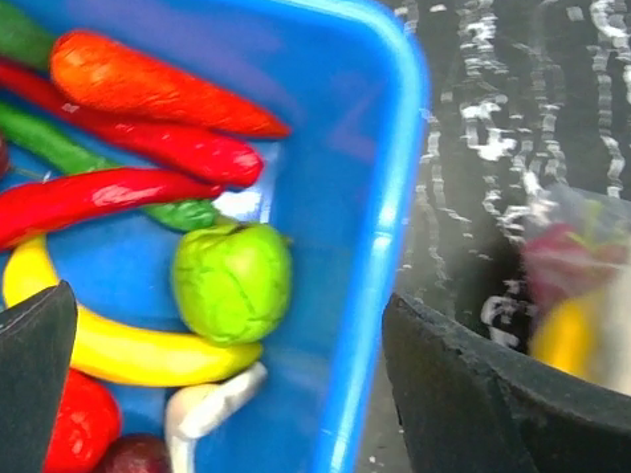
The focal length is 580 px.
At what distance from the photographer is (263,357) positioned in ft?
1.08

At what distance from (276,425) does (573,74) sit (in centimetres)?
31.7

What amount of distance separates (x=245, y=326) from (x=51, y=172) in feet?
0.49

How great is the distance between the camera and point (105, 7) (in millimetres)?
255

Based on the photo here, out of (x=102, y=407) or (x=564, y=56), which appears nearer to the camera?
(x=102, y=407)

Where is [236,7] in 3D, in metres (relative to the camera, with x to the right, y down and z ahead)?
(-0.035, -0.100, 0.245)

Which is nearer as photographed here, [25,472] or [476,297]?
[25,472]

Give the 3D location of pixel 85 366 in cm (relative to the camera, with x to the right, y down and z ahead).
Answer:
(-12.5, 7.1, 29.6)

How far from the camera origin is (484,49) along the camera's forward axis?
40.7 centimetres

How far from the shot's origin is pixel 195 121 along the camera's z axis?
0.32 m

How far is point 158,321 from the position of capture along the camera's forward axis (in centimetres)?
33.8

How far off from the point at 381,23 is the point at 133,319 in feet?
0.70

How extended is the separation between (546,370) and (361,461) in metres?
0.30

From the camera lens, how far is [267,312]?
0.30 m

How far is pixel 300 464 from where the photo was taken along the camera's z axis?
253 mm

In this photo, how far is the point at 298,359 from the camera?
283mm

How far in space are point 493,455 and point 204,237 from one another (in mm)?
225

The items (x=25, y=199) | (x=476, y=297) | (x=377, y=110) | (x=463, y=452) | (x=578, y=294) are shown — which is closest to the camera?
(x=463, y=452)

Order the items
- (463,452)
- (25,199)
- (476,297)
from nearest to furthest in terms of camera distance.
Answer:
1. (463,452)
2. (25,199)
3. (476,297)

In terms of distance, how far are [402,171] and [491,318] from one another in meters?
0.19

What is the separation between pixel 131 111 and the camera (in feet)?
0.98

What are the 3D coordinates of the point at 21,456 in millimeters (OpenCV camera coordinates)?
(-58, 44, 107)

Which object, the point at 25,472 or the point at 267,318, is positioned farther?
the point at 267,318
